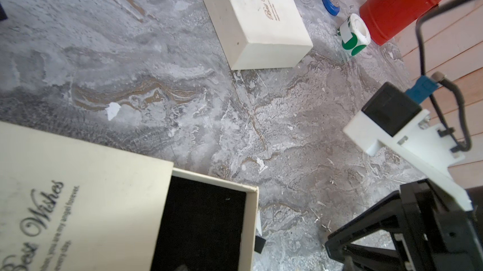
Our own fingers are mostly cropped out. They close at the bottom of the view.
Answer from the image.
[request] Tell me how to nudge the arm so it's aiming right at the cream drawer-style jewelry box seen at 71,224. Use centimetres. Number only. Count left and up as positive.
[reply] 8.1, 3.1
